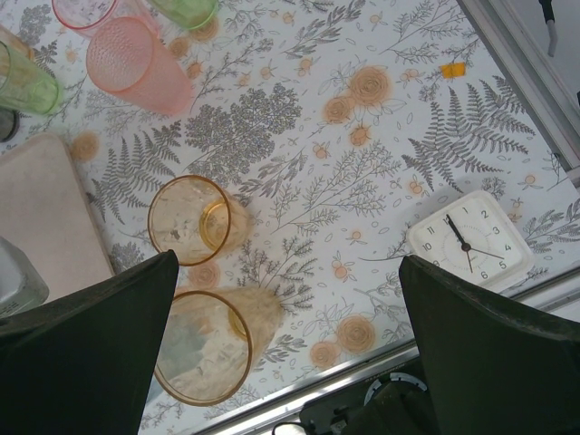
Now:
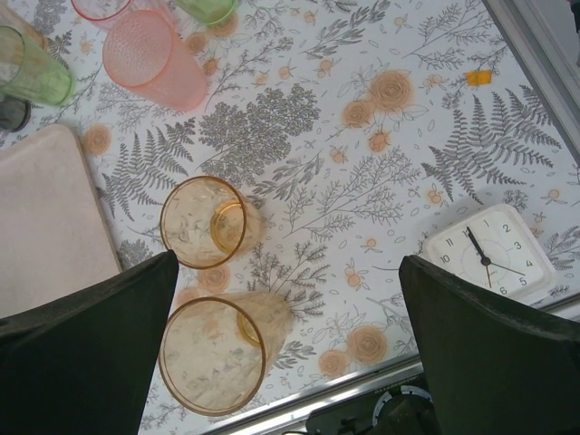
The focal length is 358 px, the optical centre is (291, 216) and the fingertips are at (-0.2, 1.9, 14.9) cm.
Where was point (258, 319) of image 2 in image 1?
[245, 312]
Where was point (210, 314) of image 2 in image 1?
[201, 310]
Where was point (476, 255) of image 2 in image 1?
[456, 241]
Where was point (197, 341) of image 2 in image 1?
[188, 335]
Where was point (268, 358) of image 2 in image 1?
[255, 349]
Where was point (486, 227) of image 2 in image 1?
[465, 214]
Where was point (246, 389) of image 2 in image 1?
[235, 380]
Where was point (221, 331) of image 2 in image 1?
[213, 326]
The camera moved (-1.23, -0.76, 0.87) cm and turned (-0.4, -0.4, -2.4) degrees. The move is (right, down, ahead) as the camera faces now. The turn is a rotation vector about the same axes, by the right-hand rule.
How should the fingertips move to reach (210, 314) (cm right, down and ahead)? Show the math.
In image 1: (201, 310)
Lens distortion: small
Without the rotation = (201, 310) rotated by (0.4, 0.4, 2.4) degrees = (200, 303)
Shift in y = 303 - 314 = -11 px
Pixels from centre = 303 - 216 = 87 px
Depth = (focal length * move down - pixels from centre * move ahead) / shift = (358 * (-0.76) - 87 * 0.87) / (-11) = (-272.08 - 75.69) / (-11) = -347.77 / (-11) = 31.6 cm
Right of the camera ≈ -7.2 cm
Down from the camera ≈ 8.8 cm
Offset = (right, down, depth) - fingertips = (-7.2, 8.8, 31.6) - (-0.2, 1.9, 14.9) = (-7.0, 6.9, 16.7) cm
If I closed now, would that point be between the fingertips? no
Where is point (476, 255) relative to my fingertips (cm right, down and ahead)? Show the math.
In image 1: (456, 241)
Lens distortion: small
Without the rotation = (456, 241) rotated by (0.4, 0.4, 2.4) degrees = (458, 246)
Shift in x = 458 - 476 = -18 px
Pixels from centre = 458 - 291 = 167 px
Depth = (focal length * move right - pixels from centre * move ahead) / shift = (358 * (-1.23) - 167 * 0.87) / (-18) = (-440.34 - 145.29) / (-18) = -585.63 / (-18) = 32.5 cm
Right of the camera = (x - centre x) * depth / focal length = (476 - 291) * 32.5 / 358 = 16.8 cm
Down from the camera = (y - centre y) * depth / focal length = (255 - 216) * 32.5 / 358 = 3.5 cm
Offset = (right, down, depth) - fingertips = (16.8, 3.5, 32.5) - (-0.2, 1.9, 14.9) = (17.0, 1.6, 17.6) cm
If I closed now, would that point be between the fingertips? no
